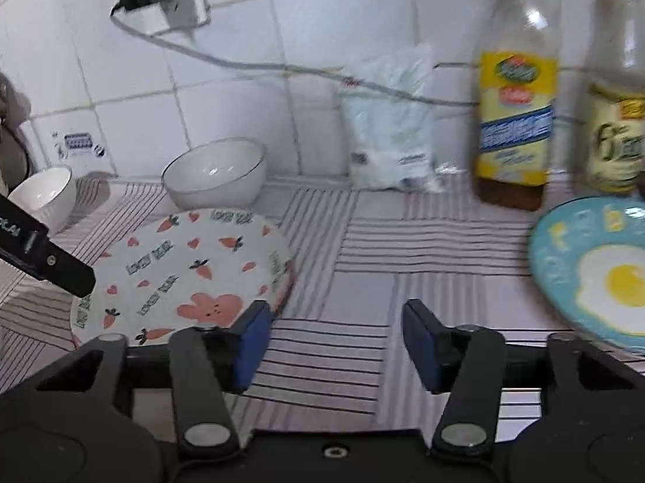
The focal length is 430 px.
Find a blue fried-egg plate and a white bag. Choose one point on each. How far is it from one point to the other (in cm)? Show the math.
Blue fried-egg plate: pixel (632, 276), depth ≈ 30.2 cm
White bag: pixel (393, 131), depth ≈ 41.9 cm
Offset across the image ≈ 23.6 cm
Depth offset = 41.9 - 30.2 = 11.7 cm
Total distance = sqrt(offset across the image^2 + depth offset^2) = sqrt(23.6^2 + 11.7^2) = 26.3 cm
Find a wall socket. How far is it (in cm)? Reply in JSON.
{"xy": [190, 0], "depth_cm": 42.2}
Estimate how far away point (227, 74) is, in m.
0.476
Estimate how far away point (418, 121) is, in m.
0.417
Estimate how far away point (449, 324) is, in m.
0.307
